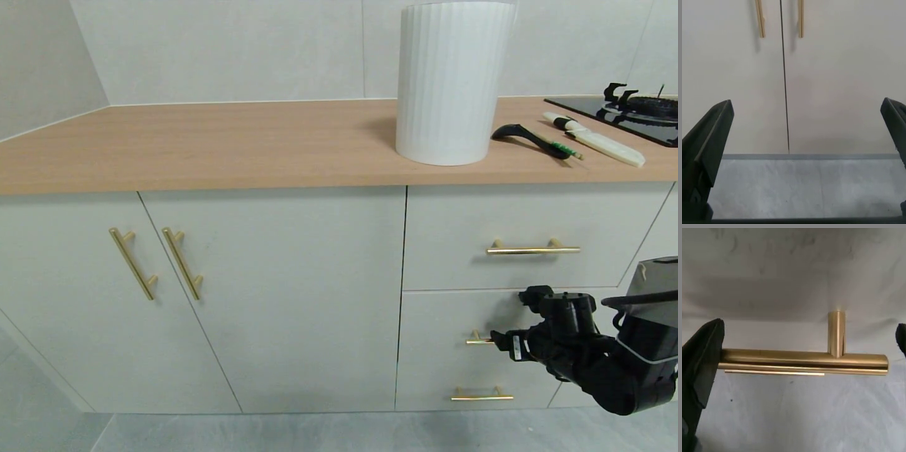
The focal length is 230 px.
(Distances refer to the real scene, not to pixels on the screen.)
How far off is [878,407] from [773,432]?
238 millimetres

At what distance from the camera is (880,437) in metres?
0.51

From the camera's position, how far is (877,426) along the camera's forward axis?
50.8 cm

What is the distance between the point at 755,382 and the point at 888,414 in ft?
0.99

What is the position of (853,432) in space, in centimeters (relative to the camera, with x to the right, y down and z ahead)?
(12.9, 20.1, 50.5)

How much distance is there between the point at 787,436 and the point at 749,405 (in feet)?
0.34

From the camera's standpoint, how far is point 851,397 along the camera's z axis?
0.52 meters

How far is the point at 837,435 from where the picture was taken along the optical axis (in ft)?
1.65

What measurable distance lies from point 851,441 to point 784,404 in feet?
0.54

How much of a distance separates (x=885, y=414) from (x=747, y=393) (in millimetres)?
309

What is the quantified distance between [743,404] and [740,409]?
0.01 m

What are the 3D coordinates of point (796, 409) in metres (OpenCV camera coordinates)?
(0.006, 0.151, 0.509)

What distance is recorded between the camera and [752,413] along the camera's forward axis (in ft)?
1.66

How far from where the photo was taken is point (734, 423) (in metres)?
0.50

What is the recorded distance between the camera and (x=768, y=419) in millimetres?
504

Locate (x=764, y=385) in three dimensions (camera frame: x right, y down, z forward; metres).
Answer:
(-0.066, 0.100, 0.514)

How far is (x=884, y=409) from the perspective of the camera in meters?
0.51

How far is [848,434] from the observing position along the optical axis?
50.4 centimetres
